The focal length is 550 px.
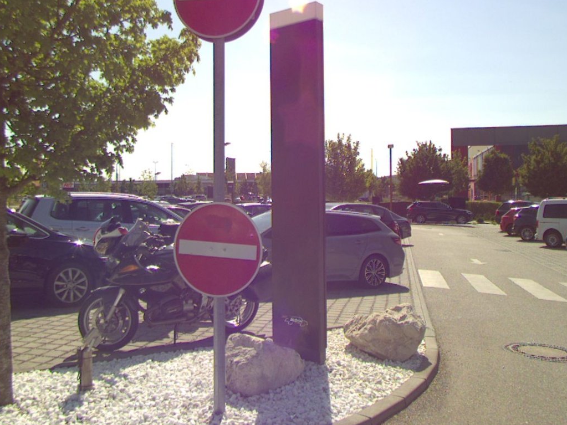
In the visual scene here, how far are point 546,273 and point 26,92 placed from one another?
13329 mm

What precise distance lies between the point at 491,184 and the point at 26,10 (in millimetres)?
78472

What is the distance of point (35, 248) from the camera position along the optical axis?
7.37 metres

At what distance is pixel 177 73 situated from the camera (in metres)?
3.85

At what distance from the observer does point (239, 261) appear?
19.5 feet

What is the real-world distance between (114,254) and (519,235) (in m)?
26.0

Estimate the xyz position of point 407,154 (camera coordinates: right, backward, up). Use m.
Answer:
(10.75, -48.58, 4.88)

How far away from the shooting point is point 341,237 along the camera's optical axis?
10066 mm

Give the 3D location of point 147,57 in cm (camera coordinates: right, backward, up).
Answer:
(-96, -380, 106)

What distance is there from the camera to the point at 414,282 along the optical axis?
11241 mm

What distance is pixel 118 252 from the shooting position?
5282 mm

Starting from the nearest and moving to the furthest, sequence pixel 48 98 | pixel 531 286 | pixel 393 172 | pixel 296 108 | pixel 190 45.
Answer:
pixel 48 98 < pixel 190 45 < pixel 296 108 < pixel 531 286 < pixel 393 172

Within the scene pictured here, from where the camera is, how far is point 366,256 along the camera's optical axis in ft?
33.8

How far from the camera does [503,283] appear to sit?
11.7 meters

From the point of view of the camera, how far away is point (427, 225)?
3565cm

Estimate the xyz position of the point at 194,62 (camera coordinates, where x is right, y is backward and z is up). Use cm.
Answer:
(-66, -398, 107)

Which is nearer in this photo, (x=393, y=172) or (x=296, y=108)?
(x=296, y=108)

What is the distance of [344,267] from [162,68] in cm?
685

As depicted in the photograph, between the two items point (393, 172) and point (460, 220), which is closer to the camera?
point (460, 220)

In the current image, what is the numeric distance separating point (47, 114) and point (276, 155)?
225cm

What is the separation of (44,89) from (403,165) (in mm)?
47297

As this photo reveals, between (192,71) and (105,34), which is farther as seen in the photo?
(192,71)

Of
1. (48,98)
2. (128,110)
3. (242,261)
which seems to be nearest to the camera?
(48,98)
